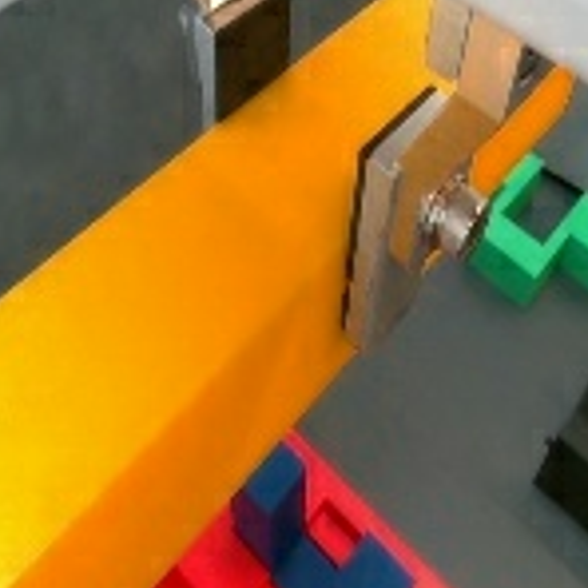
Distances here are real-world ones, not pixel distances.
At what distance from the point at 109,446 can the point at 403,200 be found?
0.212 ft

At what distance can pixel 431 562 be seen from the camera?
41.2 cm

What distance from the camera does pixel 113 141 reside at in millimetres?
480

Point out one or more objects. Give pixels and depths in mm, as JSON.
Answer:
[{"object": "yellow bar", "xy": [148, 355], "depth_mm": 117}, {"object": "green block", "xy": [550, 244], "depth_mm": 524}]

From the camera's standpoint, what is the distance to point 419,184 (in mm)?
119

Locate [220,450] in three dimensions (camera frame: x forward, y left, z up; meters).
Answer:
(0.128, 0.015, -0.025)

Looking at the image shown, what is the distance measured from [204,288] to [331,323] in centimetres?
3.4

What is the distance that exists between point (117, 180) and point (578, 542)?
0.387m

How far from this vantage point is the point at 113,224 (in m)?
0.133

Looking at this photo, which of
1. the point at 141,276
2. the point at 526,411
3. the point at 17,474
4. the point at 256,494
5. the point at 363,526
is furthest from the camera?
the point at 526,411

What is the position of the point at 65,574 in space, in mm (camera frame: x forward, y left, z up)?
(102, 39, -36)

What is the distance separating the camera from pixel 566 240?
533 mm

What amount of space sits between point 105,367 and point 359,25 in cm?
10.6

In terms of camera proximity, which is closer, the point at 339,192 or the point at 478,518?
the point at 339,192

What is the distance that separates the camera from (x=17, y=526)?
9.7cm

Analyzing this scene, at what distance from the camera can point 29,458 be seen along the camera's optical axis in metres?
0.104

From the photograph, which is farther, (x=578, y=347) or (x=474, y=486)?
(x=578, y=347)

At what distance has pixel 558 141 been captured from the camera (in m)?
0.605
